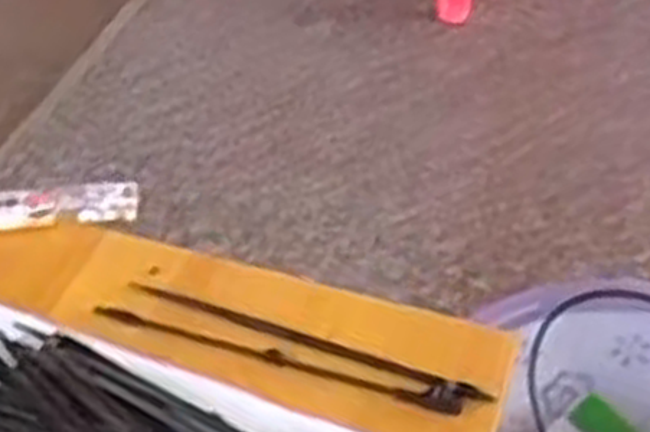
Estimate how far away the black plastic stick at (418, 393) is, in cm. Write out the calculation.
Opposite edges: (104, 306), (466, 407)
Physical span ≈ 17.1 cm
Apparent span = √((466 − 104)² + (407 − 306)²) = 376 px
Focal length ≈ 1150 px
Depth = focal length × physical span / apparent span = 1150 × 17.1 / 376 = 52.3 cm
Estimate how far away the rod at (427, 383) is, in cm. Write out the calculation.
Opposite edges: (134, 288), (492, 401)
Physical span ≈ 17.3 cm
Apparent span = √((492 − 134)² + (401 − 288)²) = 375 px
Depth = focal length × physical span / apparent span = 1150 × 17.3 / 375 = 53.1 cm
